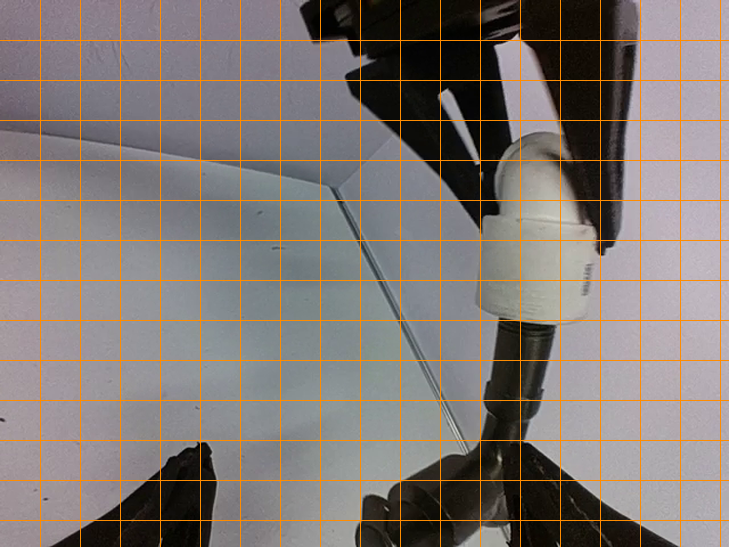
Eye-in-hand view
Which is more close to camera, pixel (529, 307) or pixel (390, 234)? pixel (529, 307)
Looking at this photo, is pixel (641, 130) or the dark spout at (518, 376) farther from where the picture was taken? pixel (641, 130)
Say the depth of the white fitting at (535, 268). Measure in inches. 3.9 inches
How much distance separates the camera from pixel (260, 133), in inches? 22.1 inches
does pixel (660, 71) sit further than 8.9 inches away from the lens yes
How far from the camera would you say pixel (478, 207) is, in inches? 4.9 inches
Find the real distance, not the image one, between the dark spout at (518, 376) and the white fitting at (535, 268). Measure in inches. 1.4 inches
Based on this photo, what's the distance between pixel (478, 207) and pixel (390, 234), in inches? 23.4 inches
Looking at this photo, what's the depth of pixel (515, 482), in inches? 3.6 inches
